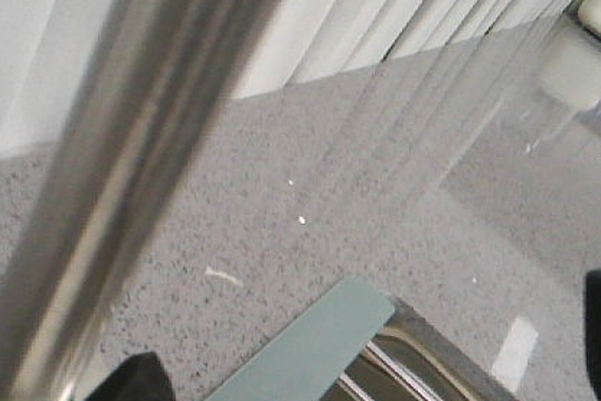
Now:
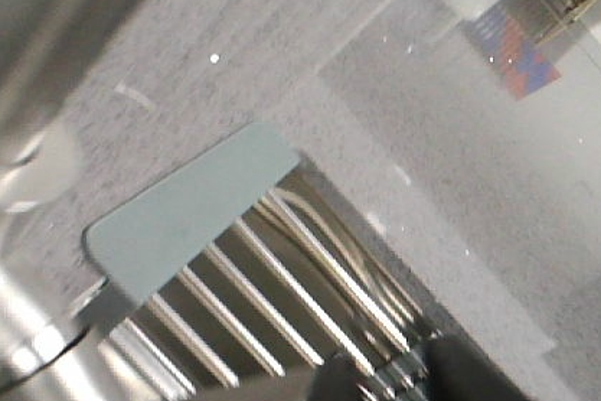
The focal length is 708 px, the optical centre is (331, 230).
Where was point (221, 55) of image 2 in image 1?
[309, 215]
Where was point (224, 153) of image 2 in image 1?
[315, 317]
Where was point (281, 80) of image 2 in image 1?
[373, 226]
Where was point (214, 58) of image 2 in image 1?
[301, 220]
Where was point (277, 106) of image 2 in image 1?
[370, 254]
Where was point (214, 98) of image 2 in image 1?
[303, 261]
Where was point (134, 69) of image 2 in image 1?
[223, 248]
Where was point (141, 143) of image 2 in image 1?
[231, 323]
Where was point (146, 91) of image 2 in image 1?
[235, 268]
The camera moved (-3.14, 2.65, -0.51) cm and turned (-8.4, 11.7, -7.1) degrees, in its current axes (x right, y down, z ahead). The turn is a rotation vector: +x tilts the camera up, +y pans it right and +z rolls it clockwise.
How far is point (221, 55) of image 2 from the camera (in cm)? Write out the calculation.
In image 1: (309, 215)
Lens distortion: small
Corrected for the turn = (309, 215) rotated by (8.4, -11.7, 7.1) degrees = (169, 96)
Disparity in x = 169 - 221 = -52 px
Pixels from centre = 169 - 331 = -162 px
Depth = (focal length * move right - pixels from centre * move ahead) / disparity = (708 * (-3.14) - (-162) * (-0.51)) / (-52) = (-2223.12 - 82.62) / (-52) = -2305.74 / (-52) = 44.3 cm
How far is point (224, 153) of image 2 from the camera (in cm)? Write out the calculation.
In image 1: (315, 317)
Lens distortion: small
Corrected for the turn = (315, 317) rotated by (8.4, -11.7, 7.1) degrees = (164, 202)
Disparity in x = 164 - 224 = -60 px
Pixels from centre = 164 - 331 = -167 px
Depth = (focal length * move right - pixels from centre * move ahead) / disparity = (708 * (-3.14) - (-167) * (-0.51)) / (-60) = (-2223.12 - 85.17) / (-60) = -2308.29 / (-60) = 38.5 cm
